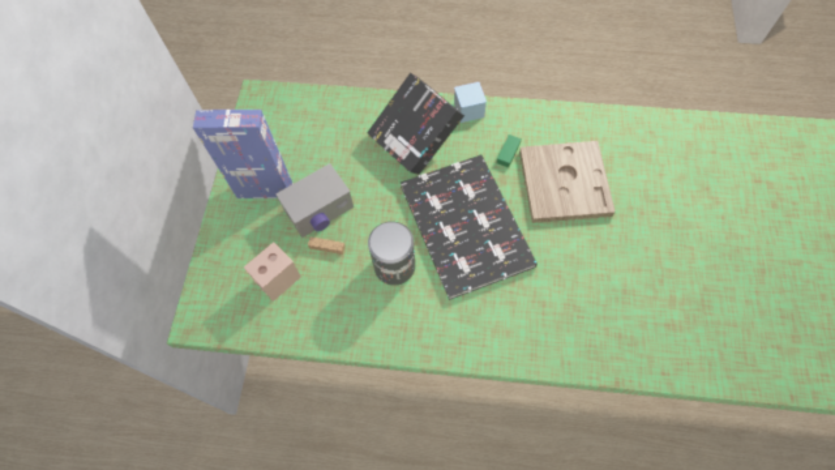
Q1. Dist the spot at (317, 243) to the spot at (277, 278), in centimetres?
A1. 10.8

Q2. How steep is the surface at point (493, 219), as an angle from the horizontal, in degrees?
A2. 0

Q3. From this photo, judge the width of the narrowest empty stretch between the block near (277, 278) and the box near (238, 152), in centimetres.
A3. 12.3

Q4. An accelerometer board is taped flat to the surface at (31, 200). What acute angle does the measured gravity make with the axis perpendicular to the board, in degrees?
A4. 90

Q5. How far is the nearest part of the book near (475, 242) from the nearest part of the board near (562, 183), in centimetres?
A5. 3.0

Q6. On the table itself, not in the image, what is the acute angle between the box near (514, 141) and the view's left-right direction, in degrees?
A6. 65

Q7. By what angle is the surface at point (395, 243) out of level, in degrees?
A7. 0

